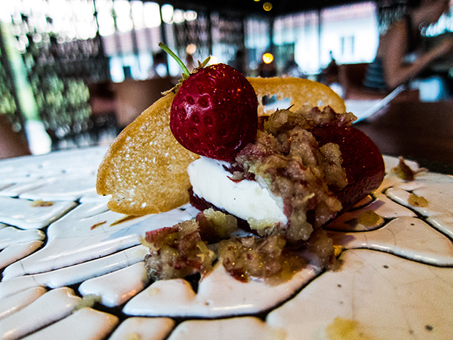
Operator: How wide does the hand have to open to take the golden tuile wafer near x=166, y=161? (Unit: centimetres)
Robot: That'd be about 4.1 centimetres.
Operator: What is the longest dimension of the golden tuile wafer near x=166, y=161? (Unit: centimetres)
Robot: Approximately 10.0 centimetres.
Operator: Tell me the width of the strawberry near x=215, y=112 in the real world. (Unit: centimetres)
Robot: My estimate is 3.0 centimetres.
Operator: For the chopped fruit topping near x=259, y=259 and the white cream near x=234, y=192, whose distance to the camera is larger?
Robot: The white cream is further.
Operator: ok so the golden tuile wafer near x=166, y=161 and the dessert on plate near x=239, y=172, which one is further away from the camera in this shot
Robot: It would be the golden tuile wafer.
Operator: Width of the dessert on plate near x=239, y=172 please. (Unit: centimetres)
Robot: roughly 9.7 centimetres
